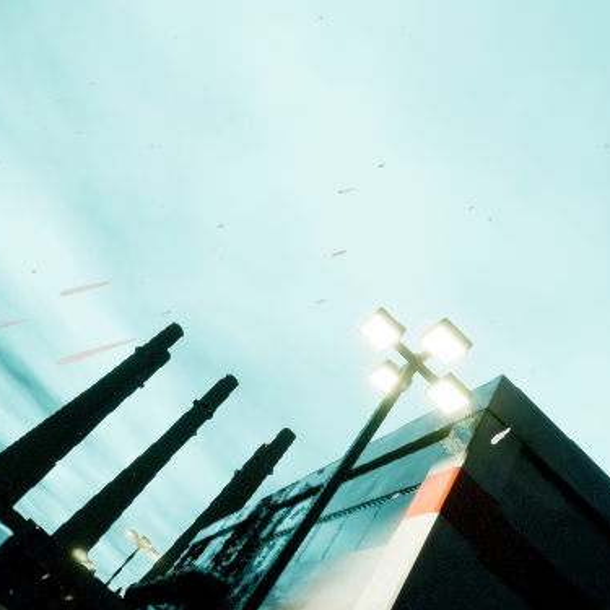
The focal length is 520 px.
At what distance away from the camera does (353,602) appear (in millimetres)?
8318

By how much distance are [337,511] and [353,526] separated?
4.37 feet

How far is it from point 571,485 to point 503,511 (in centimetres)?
172

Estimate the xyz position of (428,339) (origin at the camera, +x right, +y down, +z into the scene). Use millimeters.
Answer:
(2234, 656, 9175)

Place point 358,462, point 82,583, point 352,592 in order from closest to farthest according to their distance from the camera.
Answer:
1. point 352,592
2. point 358,462
3. point 82,583

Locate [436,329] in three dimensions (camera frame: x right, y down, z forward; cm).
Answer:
(232, 47, 895)

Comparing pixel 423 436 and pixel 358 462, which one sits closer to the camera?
pixel 423 436

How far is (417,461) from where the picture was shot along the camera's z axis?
11028mm

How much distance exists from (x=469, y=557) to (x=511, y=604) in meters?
1.19

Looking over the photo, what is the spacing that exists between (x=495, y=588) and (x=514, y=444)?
2607 millimetres

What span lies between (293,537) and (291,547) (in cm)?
13

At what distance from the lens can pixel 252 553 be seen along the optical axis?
1651 cm

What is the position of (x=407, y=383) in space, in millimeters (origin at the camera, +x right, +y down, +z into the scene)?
(1909, 1475, 9367)

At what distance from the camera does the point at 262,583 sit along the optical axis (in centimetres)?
661

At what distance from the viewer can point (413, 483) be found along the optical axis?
10199 millimetres

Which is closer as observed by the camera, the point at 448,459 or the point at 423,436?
the point at 448,459

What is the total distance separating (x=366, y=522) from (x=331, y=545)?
1283 millimetres

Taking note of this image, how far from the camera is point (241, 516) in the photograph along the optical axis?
2128cm

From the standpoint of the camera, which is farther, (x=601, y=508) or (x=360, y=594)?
(x=601, y=508)

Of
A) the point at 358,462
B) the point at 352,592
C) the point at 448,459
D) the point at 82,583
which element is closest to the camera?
the point at 352,592

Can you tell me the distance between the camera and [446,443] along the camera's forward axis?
9914 mm

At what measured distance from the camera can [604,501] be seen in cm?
972

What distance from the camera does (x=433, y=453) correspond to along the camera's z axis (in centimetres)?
1065
